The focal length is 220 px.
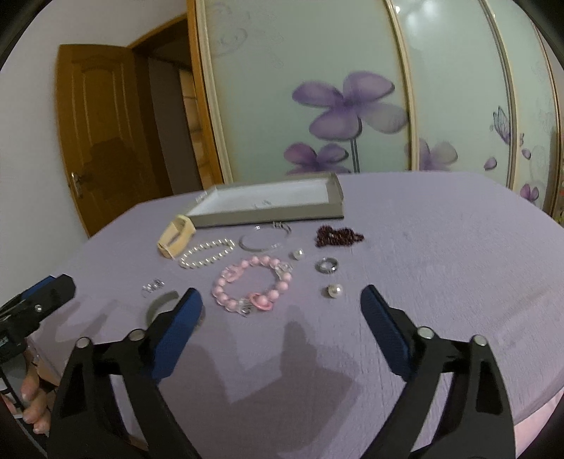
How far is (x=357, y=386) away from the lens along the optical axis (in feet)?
0.353

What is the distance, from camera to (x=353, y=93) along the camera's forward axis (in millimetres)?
699

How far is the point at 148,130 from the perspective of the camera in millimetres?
1533

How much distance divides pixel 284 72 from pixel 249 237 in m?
0.735

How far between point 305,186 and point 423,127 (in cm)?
71.7

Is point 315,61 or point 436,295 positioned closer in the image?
point 436,295

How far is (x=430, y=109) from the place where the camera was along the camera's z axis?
2.226 ft

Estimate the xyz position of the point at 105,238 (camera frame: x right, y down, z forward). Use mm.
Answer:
(-446, 24, 419)

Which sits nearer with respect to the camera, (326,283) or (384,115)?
(326,283)

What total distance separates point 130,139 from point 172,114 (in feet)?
3.015

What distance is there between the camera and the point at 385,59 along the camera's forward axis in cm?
60.0

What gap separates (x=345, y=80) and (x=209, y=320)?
0.889 meters

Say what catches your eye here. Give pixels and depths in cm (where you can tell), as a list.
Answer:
- grey metal cuff [159,305]: 20.1 cm
- beige watch [175,237]
- pink bead bracelet [252,286]
- thin silver bangle [264,237]
- white pearl bracelet [206,253]
- shallow grey tray [331,192]

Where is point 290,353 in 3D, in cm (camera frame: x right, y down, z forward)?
(0.7, 9.1, 14.2)

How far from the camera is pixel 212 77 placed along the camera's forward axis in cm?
71.0

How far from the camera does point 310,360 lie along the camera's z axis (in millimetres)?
133

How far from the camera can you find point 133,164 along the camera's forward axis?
53.96 inches

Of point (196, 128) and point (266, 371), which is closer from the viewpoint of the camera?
point (266, 371)
